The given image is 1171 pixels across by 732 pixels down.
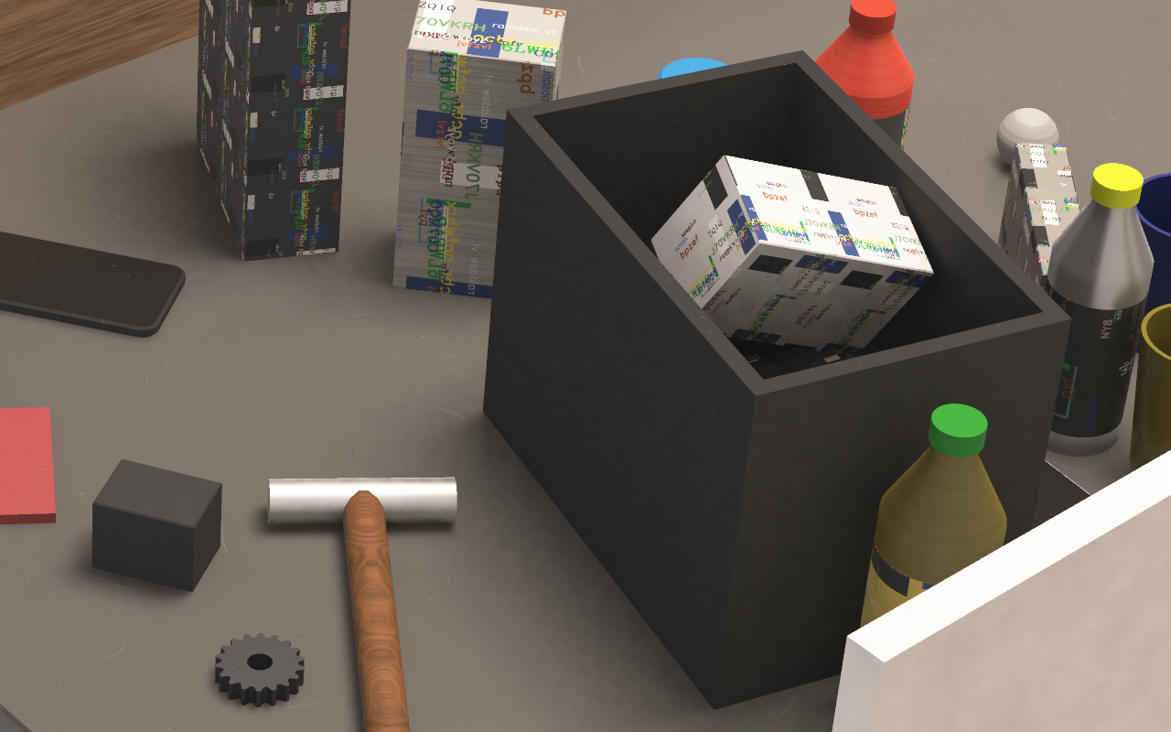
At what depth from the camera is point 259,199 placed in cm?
238.6

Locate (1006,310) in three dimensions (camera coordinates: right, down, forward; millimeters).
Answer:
(236, -31, 2083)

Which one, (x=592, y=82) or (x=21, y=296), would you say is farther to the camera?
(x=592, y=82)

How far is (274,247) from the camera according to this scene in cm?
241.2

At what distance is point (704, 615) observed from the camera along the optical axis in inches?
81.71

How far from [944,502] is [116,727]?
469 millimetres

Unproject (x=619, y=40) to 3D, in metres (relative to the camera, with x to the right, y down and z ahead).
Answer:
(0.025, -0.234, 2.675)

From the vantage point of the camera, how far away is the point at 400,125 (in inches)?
100.77

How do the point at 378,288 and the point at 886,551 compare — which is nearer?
the point at 886,551

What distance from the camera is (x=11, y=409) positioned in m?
2.25

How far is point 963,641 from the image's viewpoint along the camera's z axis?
1.48 m

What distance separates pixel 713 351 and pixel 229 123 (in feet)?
1.74

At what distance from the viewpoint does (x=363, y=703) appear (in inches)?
80.61

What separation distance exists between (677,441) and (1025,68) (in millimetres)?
731

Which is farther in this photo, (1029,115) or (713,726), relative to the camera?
(1029,115)

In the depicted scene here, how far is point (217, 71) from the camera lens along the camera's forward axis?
2427mm

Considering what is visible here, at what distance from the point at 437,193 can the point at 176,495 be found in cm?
32.2
